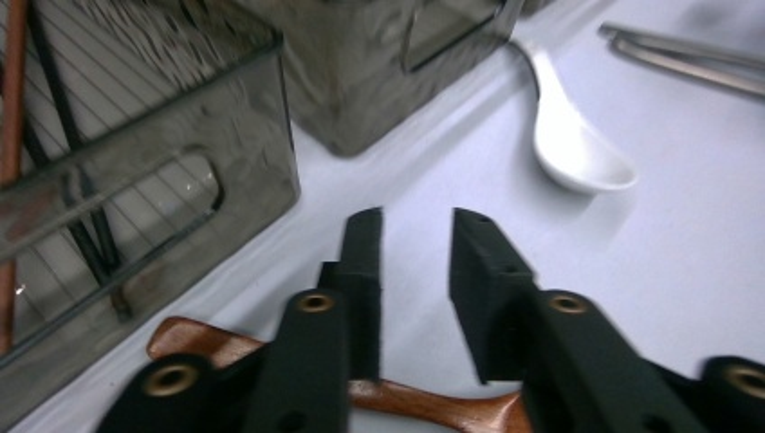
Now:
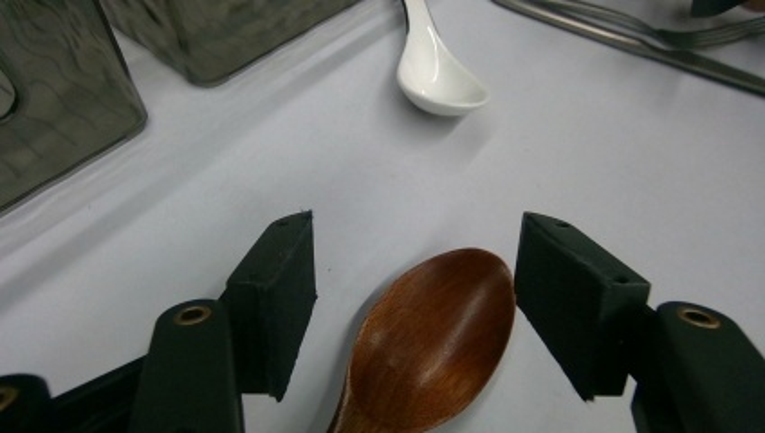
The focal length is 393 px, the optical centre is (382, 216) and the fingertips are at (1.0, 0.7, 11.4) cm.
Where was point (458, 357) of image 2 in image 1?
out of view
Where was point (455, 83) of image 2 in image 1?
[598, 161]
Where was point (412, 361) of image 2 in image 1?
out of view
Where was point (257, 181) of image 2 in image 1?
[404, 259]
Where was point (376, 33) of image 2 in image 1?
[502, 94]
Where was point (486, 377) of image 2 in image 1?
out of view
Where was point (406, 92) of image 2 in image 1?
[545, 167]
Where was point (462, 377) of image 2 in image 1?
out of view
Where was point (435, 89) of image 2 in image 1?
[577, 166]
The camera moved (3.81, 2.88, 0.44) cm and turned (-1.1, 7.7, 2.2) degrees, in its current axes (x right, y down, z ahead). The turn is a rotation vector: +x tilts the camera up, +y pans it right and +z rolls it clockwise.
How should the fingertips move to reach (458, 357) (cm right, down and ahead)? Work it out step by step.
Same point in image 1: out of view, so can't triangulate
Depth by eye ≈ 12.2 cm
Right of the camera = (x − centre x) × depth / focal length = (458 − 382) × 12.2 / 393 = 2.4 cm
Down from the camera = (y − centre y) × depth / focal length = (357 − 216) × 12.2 / 393 = 4.4 cm
Offset = (right, down, depth) − fingertips = (2.4, 4.4, 12.2) − (1.0, 0.7, 11.4) = (1.4, 3.7, 0.8) cm
Between the fingers? no
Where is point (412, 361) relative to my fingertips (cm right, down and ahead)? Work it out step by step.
Same point in image 1: out of view, so can't triangulate
Depth by eye ≈ 11.9 cm
Right of the camera = (x − centre x) × depth / focal length = (412 − 382) × 11.9 / 393 = 0.9 cm
Down from the camera = (y − centre y) × depth / focal length = (361 − 216) × 11.9 / 393 = 4.4 cm
Offset = (right, down, depth) − fingertips = (0.9, 4.4, 11.9) − (1.0, 0.7, 11.4) = (-0.1, 3.7, 0.5) cm
Between the fingers? no
